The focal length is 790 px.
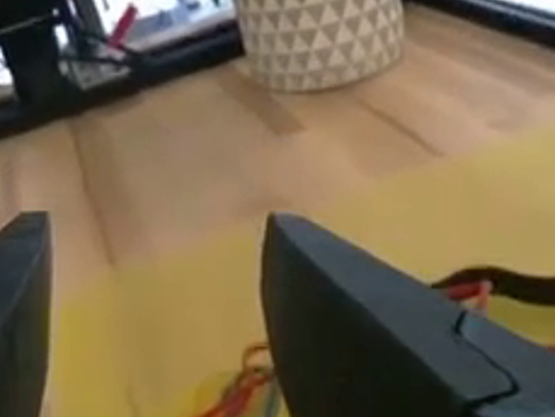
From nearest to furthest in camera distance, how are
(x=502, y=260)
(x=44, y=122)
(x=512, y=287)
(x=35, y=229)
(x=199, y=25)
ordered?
1. (x=35, y=229)
2. (x=512, y=287)
3. (x=502, y=260)
4. (x=44, y=122)
5. (x=199, y=25)

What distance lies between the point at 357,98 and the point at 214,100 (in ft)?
0.429

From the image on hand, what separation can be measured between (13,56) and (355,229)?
402mm

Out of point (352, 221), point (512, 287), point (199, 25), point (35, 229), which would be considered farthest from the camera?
point (199, 25)

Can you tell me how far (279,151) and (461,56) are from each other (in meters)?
0.176

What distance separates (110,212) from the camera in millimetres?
540

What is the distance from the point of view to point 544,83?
0.575 m

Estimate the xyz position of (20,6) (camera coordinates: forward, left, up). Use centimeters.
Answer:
(67.4, 23.0, 18.2)

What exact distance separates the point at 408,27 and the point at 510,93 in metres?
0.193

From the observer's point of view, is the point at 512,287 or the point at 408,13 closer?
the point at 512,287

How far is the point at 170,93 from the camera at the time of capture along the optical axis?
72.8 cm

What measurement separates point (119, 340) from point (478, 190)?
0.213 meters

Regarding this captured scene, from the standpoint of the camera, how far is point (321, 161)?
0.542 meters

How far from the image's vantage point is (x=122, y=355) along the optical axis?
40.0 centimetres

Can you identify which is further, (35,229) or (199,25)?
(199,25)

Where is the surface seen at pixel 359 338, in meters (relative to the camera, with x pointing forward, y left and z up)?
(0.082, -0.007, -0.012)

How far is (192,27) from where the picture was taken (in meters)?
0.845

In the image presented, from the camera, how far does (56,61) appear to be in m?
0.718

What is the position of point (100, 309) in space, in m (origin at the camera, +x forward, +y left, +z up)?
(0.441, 0.099, -0.057)

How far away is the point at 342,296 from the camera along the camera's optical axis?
3.36 inches

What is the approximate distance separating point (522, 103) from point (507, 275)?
21.4 centimetres

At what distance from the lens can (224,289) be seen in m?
0.435
